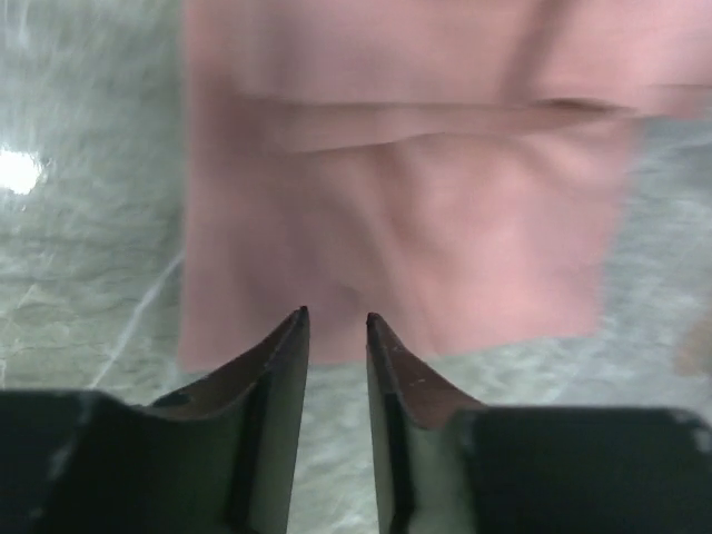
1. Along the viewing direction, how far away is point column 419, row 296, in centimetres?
I'd estimate 21.4 cm.
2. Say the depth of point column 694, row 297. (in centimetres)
It's roughly 35.8 cm from the lens.
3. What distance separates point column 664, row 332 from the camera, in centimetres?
36.3 cm, roughly.
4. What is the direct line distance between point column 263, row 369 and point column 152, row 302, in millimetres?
That's roughly 88 mm.
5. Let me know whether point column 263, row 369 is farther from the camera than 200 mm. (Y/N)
N
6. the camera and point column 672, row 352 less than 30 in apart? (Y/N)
Y
